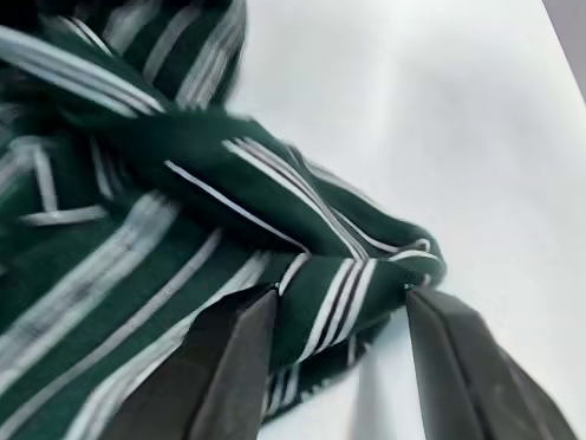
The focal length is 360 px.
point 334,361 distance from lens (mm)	113
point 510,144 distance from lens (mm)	187
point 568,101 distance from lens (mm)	206
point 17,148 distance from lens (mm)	158
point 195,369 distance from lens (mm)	61
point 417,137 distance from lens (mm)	190
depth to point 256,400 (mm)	78
